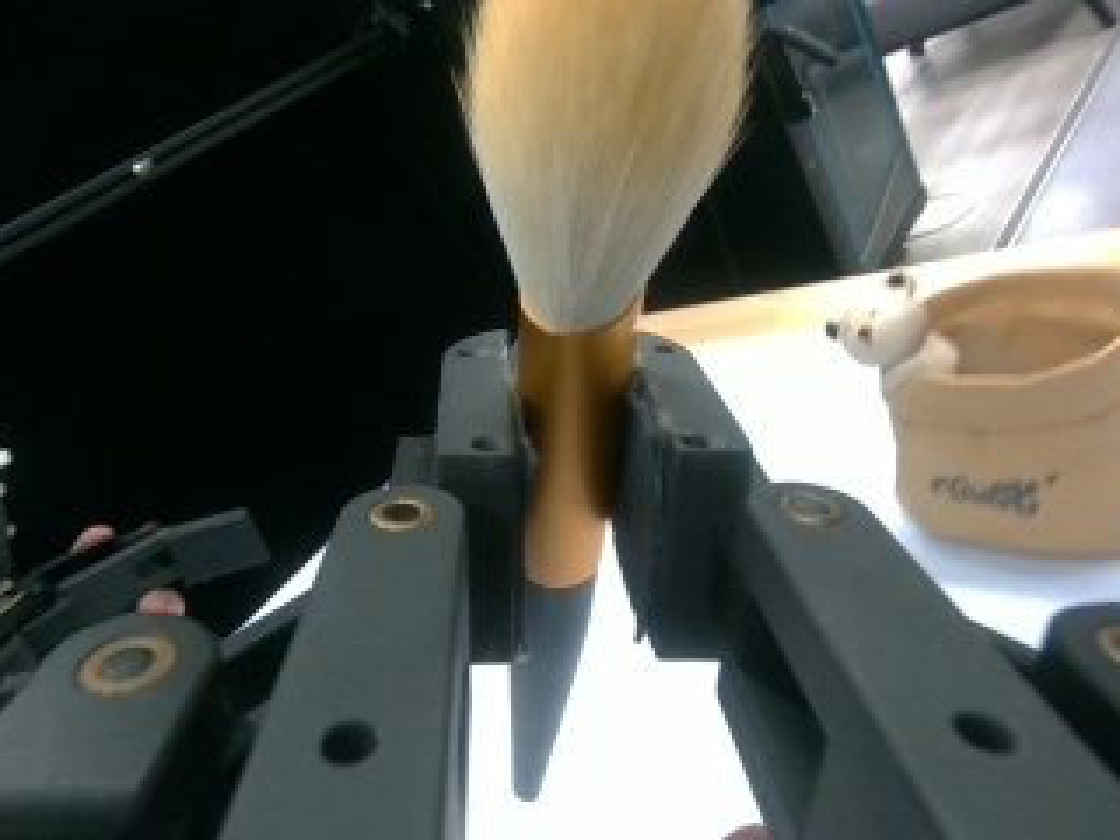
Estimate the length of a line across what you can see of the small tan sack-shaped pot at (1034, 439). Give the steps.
Real span ≈ 9.5 cm
Opposite edges: (1032, 274), (1032, 551)
Span in the image = 551 - 274 = 277 px
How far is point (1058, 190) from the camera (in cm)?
186.3
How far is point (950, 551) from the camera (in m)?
0.279
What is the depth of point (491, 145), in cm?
8.2
